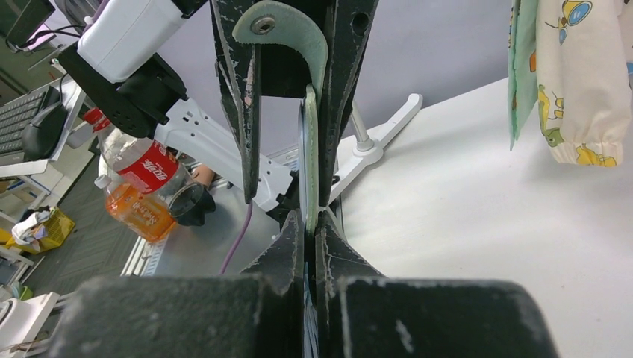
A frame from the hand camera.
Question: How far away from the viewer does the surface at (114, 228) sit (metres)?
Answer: about 2.708m

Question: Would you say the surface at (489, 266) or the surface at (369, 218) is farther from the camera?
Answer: the surface at (369, 218)

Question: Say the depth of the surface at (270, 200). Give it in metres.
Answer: about 0.470m

